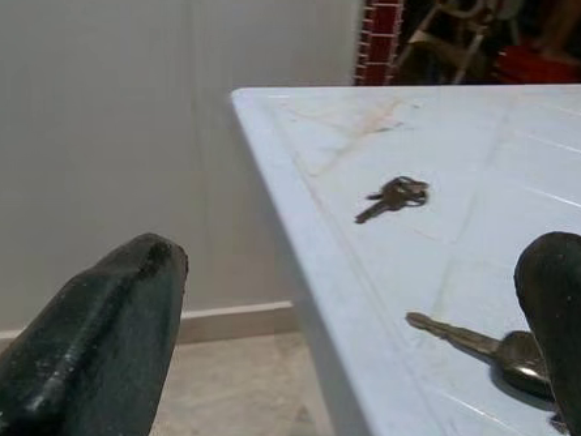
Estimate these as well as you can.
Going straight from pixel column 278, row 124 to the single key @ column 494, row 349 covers 28 cm.
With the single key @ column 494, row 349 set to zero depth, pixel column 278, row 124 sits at 22 cm.
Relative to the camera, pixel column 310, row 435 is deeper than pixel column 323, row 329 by 75 cm.
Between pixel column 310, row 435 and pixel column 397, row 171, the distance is 76 cm.
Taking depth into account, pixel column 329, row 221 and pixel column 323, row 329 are 9 cm apart.
